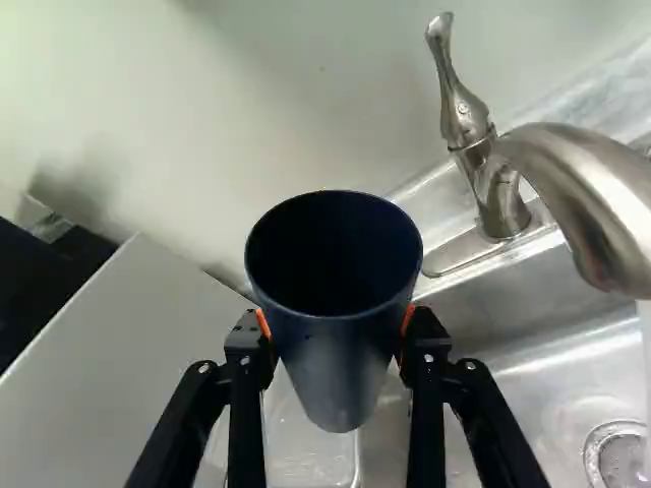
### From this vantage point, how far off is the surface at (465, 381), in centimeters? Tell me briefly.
The surface at (465, 381) is at a depth of 11.2 centimeters.

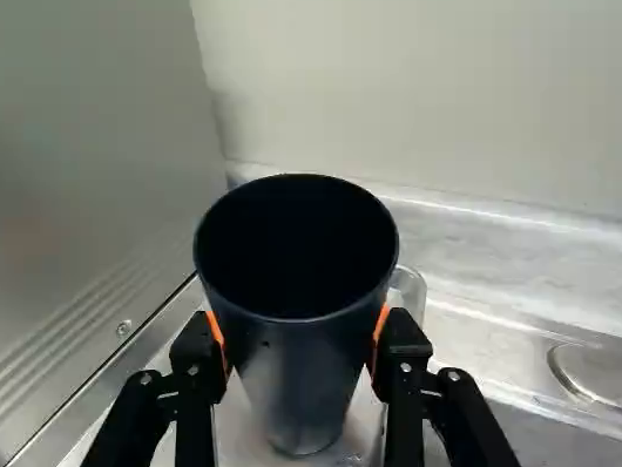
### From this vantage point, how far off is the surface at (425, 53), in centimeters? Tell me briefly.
The surface at (425, 53) is at a depth of 25.5 centimeters.

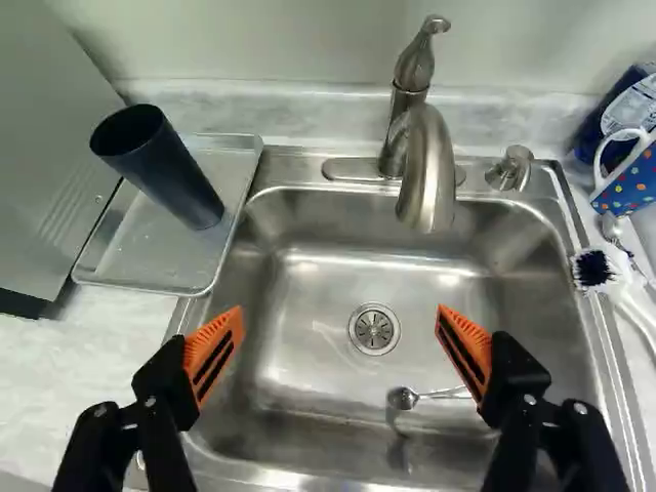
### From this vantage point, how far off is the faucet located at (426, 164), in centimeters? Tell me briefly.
The faucet located at (426, 164) is at a depth of 20.3 centimeters.

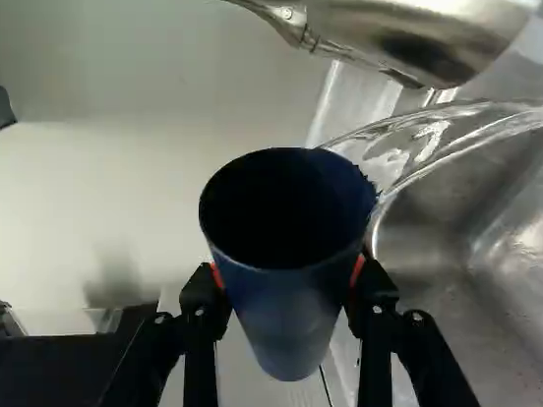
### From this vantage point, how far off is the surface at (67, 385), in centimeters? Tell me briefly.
The surface at (67, 385) is at a depth of 37.4 centimeters.

